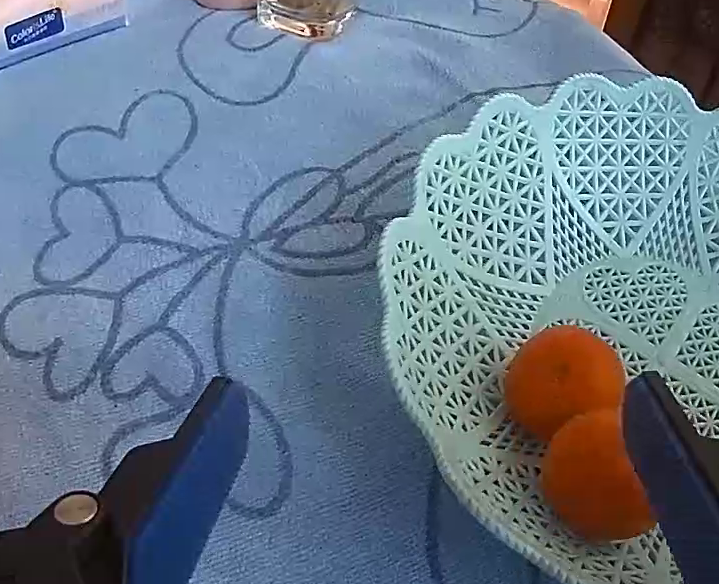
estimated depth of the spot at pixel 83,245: 0.233 metres.
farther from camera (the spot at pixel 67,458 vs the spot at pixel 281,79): The spot at pixel 281,79.
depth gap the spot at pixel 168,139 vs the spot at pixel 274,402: 0.073 metres.
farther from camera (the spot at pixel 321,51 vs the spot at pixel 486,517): The spot at pixel 321,51.
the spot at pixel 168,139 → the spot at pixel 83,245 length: 0.071 metres.
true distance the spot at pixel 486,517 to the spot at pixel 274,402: 0.087 metres.
